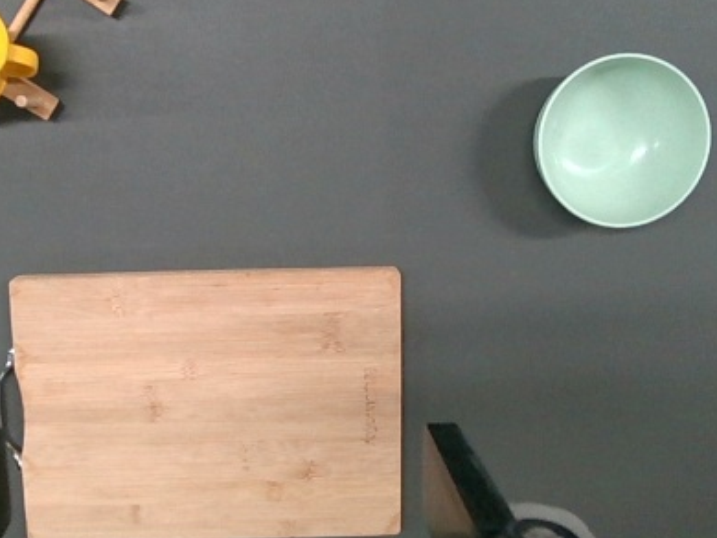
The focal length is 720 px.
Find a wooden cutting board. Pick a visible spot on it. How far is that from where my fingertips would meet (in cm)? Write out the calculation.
Where the fingertips would meet: pixel (218, 471), depth ~ 16.4 cm
Wooden cutting board: pixel (206, 404), depth ~ 61.4 cm
Ahead = object depth - fingertip depth = 61.4 - 16.4 = 45.0 cm
Right of the fingertips ~ -3.8 cm
Down from the fingertips ~ 11.2 cm
Straight-line distance = sqrt(ahead**2 + right**2 + down**2) = sqrt(45.0**2 + (-3.8)**2 + 11.2**2) = 46.5 cm
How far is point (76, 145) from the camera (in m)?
0.601
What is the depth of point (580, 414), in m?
0.625
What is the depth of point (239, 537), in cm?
62.8
